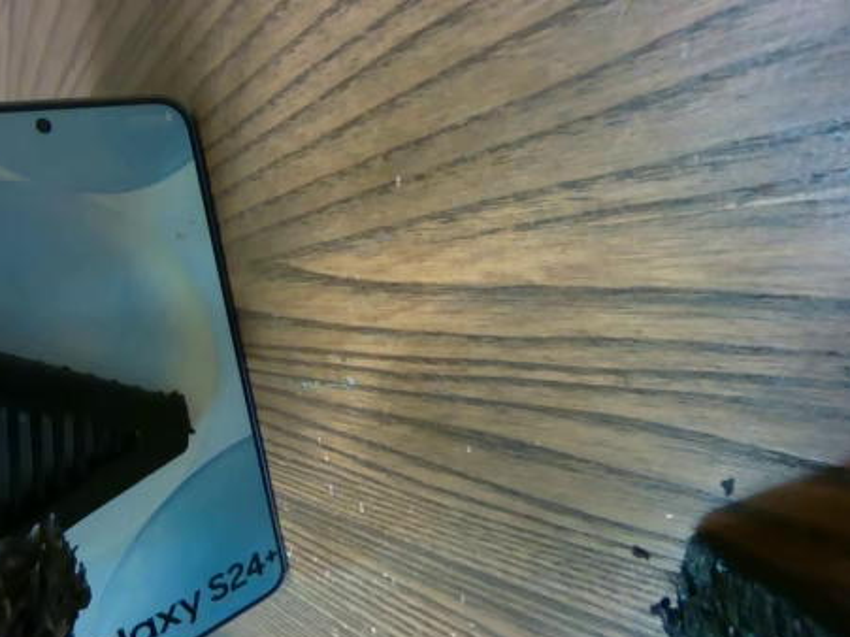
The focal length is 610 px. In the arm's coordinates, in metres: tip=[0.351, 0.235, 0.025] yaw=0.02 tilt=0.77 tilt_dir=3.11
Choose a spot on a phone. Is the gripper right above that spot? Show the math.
Phone: at (38, 200)
Where the gripper would land: (522, 462)
Error right in the image ≈ -0.109 m
Error up in the image ≈ 0.043 m
Image right, in the arm's axes = (cos(yaw), sin(yaw)) = (cos(0.02), sin(0.02)) = (1.000, 0.020)
Image up, in the arm's axes = (-sin(yaw), cos(yaw)) = (-0.020, 1.000)
Move = error right × image right + error up × image up = -0.109 × (1.000, 0.020) + 0.043 × (-0.020, 1.000) = (-0.110, 0.041) m
Target = tip + move = (0.351, 0.235) + (-0.110, 0.041) = (0.241, 0.276) m
Length of the move = √((-0.110)² + 0.041²) = 0.117 m
Lined up (within 0.02 m)? 0.117 ≥ 0.02, so no
